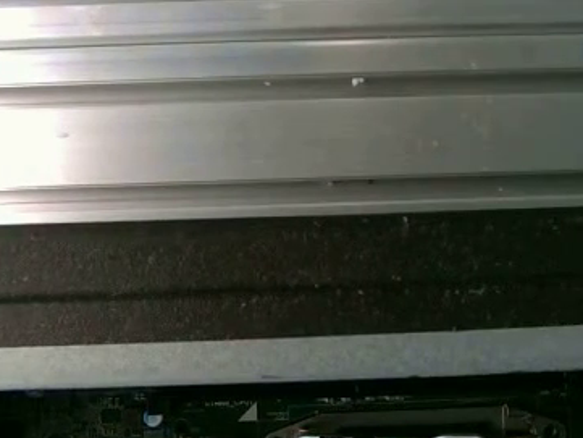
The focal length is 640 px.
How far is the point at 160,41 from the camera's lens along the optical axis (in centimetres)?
24.8

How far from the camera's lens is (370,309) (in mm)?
73

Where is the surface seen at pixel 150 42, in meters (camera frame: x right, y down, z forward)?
(-0.055, -0.069, 0.248)

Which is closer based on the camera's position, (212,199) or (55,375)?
(55,375)

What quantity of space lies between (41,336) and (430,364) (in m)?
0.04

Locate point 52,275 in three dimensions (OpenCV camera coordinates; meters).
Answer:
(-0.027, 0.006, 0.072)

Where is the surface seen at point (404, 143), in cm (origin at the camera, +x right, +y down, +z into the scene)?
(4.4, -3.0, 25.0)

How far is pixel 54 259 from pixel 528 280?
53mm

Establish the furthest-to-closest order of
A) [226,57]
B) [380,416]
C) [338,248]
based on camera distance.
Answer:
[226,57] > [380,416] > [338,248]

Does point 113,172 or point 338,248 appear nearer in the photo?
point 338,248

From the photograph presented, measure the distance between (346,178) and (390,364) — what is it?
0.18 m

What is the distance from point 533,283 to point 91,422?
188mm

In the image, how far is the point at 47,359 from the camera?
73 millimetres

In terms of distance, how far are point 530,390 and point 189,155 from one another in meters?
0.15

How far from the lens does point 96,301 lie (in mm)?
73

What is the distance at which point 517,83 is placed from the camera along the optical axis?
249 millimetres

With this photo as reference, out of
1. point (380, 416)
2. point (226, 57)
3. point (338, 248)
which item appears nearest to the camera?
point (338, 248)

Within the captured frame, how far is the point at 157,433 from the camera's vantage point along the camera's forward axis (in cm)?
22.1

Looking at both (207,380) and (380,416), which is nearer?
(207,380)

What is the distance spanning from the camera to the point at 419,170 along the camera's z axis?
0.820 ft

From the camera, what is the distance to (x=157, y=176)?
24.9cm

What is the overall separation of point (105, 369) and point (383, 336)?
0.03m

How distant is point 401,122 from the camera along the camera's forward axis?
9.82 inches
